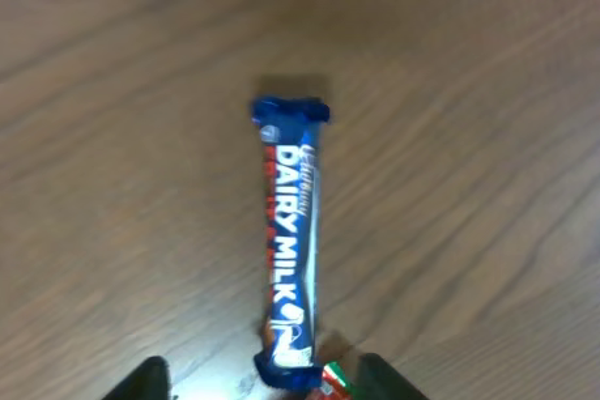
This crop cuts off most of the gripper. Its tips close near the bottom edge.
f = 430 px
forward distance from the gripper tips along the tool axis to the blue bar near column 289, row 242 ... 115 mm
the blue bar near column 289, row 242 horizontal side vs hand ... Right
